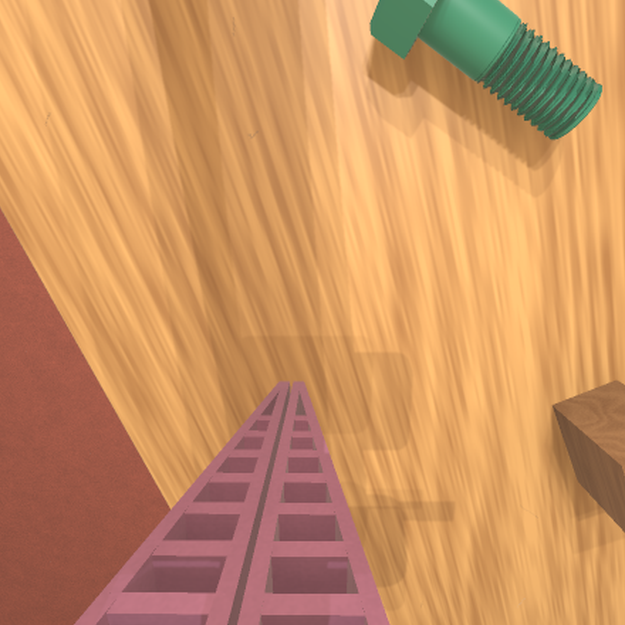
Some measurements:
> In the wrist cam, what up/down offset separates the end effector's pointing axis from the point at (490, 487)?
8.5 cm down.
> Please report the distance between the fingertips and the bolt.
13.0 cm.
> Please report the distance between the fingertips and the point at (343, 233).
7.8 cm.
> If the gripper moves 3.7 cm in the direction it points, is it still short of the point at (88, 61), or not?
Yes.
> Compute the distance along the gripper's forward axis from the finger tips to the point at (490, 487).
5.6 cm.
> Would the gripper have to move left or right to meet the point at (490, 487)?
Right.
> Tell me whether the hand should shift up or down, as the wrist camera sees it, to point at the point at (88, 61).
Up.
